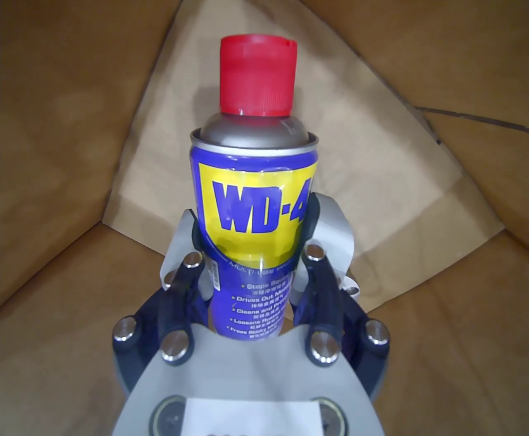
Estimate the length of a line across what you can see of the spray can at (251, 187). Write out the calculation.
Physical size ≈ 5.3 cm
Edge pixels: (194, 187), (310, 187)
Size in pixels = 310 - 194 = 116 px
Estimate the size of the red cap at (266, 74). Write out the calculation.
Physical size ≈ 3.0 cm
Edge pixels: (220, 73), (294, 76)
Size in pixels = √((294 - 220)² + (76 - 73)²) = 74 px
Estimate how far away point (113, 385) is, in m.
0.113
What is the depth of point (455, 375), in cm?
12.9
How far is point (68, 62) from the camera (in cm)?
6.5
